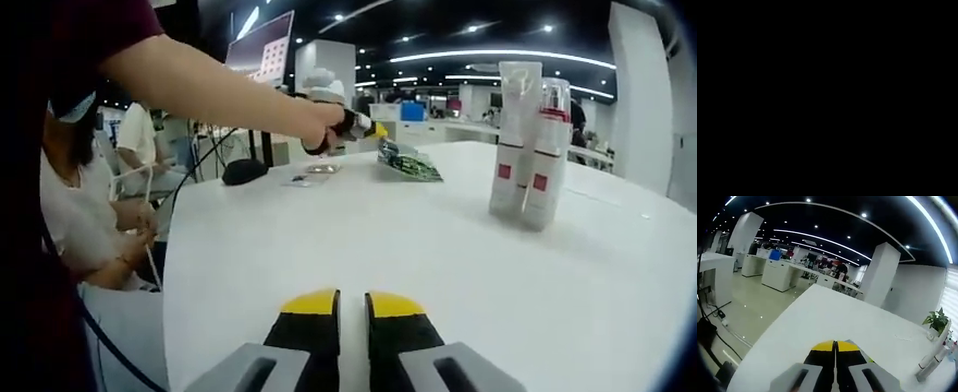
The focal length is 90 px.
Q1. Compute the depth of the surface at <882, 340> in camera coordinates.
Options: 0.26 m | 0.17 m
A1. 0.26 m

Q2. depth of the surface at <777, 300>
Options: 3.37 m | 6.63 m | 0.87 m | 1.72 m
A2. 1.72 m

Q3. Estimate how far from the lens the surface at <771, 277> is.
Options: 4.33 m | 1.02 m | 0.50 m | 2.10 m
A3. 2.10 m

Q4. Which is closer to the camera if you compare the surface at <825, 331> and the surface at <840, 296>?
Options: the surface at <825, 331> | the surface at <840, 296>
A4. the surface at <825, 331>

Q5. distance camera the surface at <885, 289>
Options: 6.17 m | 1.43 m | 3.80 m | 2.33 m
A5. 2.33 m

Q6. How far does the camera sit from the surface at <777, 268>?
Options: 1.13 m | 3.76 m | 2.06 m
A6. 2.06 m

